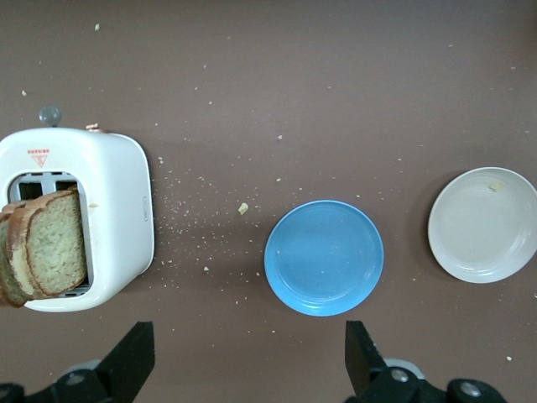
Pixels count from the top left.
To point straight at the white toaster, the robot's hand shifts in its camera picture up.
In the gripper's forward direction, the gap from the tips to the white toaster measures 21.1 centimetres.
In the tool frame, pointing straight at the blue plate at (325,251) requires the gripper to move down.
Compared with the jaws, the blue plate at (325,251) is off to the right.
